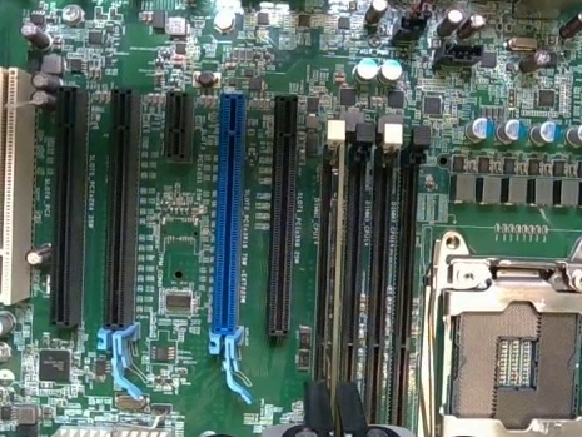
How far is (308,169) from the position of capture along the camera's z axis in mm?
195

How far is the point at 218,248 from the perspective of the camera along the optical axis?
0.617 ft

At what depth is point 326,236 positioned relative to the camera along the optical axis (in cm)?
19.5

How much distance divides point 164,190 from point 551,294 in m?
0.159

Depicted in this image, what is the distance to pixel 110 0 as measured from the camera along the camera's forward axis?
0.191m

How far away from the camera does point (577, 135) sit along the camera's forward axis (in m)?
0.189

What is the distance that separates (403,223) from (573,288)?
7.3 cm

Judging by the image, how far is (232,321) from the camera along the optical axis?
18.9 centimetres

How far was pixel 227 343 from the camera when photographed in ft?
0.604

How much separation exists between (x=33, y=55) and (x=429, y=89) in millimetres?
157

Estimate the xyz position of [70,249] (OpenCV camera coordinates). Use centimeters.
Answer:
(-8.5, 1.2, 18.9)

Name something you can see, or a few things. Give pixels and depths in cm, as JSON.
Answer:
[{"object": "ram", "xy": [334, 281], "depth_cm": 19.4}, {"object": "open metal CPU socket", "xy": [518, 362], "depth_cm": 19.7}, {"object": "green motherboard", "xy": [182, 281], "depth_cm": 19.5}]

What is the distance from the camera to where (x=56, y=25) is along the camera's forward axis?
19.1 centimetres

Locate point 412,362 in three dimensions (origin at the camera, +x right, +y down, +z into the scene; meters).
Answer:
(0.048, 0.057, 0.196)

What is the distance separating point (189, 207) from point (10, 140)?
2.70 inches
